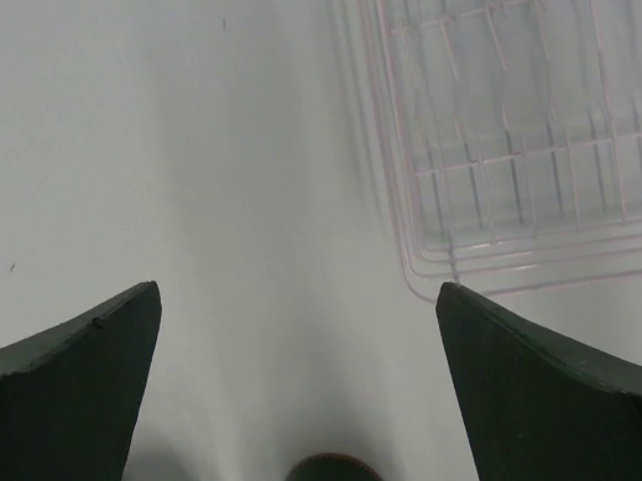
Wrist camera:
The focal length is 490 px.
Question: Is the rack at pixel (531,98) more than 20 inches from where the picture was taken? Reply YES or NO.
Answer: NO.

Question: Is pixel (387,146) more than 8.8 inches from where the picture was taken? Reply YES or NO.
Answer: YES.

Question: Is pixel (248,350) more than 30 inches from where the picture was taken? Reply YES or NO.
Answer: NO.

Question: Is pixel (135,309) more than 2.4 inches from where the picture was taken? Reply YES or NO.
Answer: YES.

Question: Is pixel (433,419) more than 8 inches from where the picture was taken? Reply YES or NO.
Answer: YES.

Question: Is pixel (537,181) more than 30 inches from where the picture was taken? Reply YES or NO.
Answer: NO.

